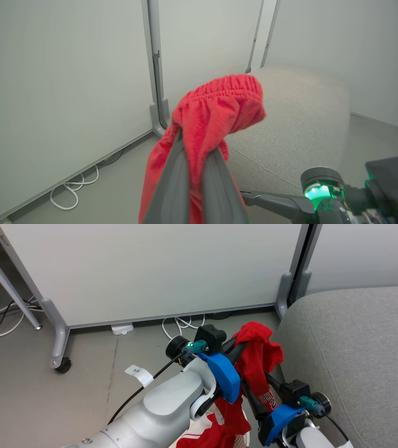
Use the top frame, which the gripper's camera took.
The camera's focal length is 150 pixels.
Identify whichever of the grey seat at (295, 124) and the bunched red garment at (217, 105) lies farther from the camera. Answer in JSON.
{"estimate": "grey seat"}
Please report the distance between the lens and the spot at (108, 18). Measure in millimeters. Answer in JSON.
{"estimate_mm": 509}
Could you estimate how far the spot at (319, 99) is from the camera? Measure in millimeters. Answer in JSON.
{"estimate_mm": 637}
Give me the range from the camera to the spot at (348, 74). Measure in millimeters. Answer in JSON.
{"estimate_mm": 1080}
Relative to the camera, is the spot at (193, 148) nearer than the spot at (362, 61)? Answer in JSON.
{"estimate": true}
